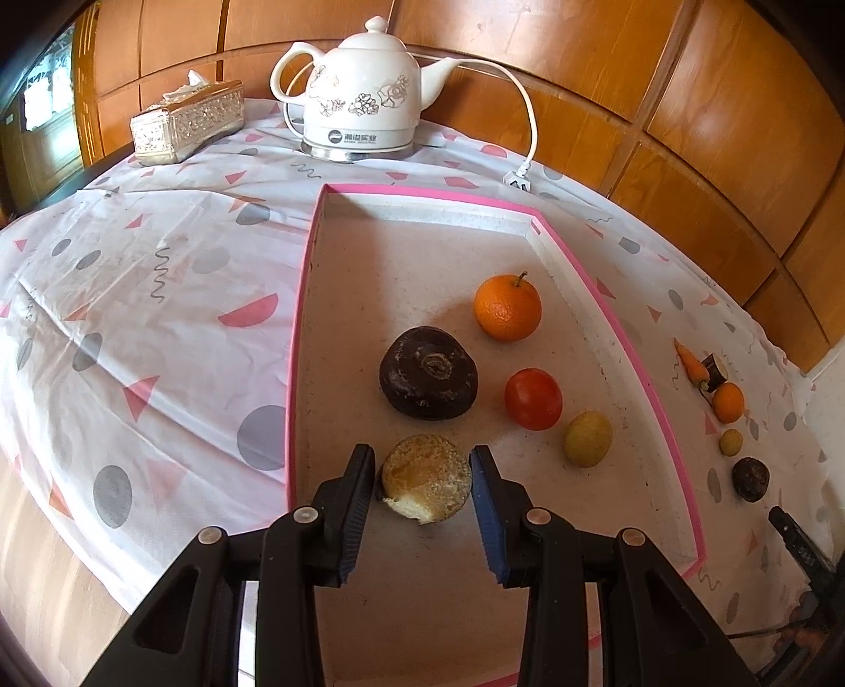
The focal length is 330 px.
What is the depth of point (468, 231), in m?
0.256
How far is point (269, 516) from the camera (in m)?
0.112
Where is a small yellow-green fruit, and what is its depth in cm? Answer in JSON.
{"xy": [588, 438], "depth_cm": 13.9}
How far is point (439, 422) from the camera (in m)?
0.150
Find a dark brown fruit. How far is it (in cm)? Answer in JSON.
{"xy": [428, 381], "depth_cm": 13.6}
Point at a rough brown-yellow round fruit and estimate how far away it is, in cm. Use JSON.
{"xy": [428, 482], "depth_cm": 10.6}
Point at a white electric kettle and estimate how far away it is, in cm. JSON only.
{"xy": [364, 106], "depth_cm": 26.6}
